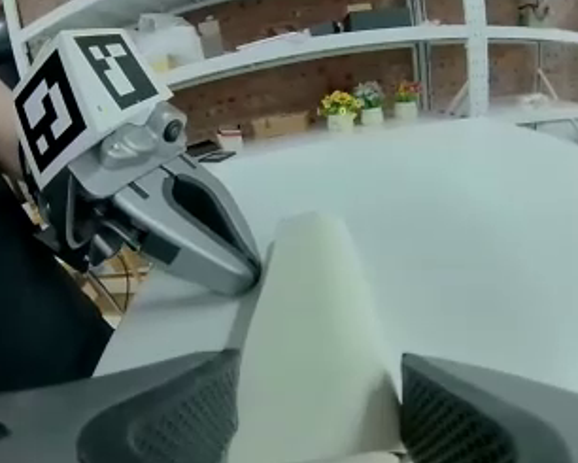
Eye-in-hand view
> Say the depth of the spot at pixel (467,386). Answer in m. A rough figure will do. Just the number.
0.06
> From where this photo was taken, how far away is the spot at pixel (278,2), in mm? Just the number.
1395
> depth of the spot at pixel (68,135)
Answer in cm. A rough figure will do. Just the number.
13
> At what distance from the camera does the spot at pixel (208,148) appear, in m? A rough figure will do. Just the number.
1.52
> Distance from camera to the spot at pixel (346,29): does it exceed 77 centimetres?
Yes
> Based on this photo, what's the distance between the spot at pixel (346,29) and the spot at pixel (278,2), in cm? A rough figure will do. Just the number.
69
